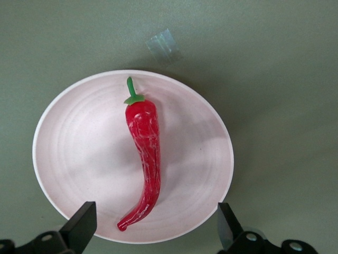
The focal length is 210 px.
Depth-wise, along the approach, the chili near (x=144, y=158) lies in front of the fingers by 0.029 m.
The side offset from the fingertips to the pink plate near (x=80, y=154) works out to 0.085 m to the left.
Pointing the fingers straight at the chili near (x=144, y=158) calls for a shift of 0.014 m to the left and 0.033 m up.
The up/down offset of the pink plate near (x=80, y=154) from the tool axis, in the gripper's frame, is 0.032 m up.
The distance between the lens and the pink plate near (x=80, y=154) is 0.214 m.
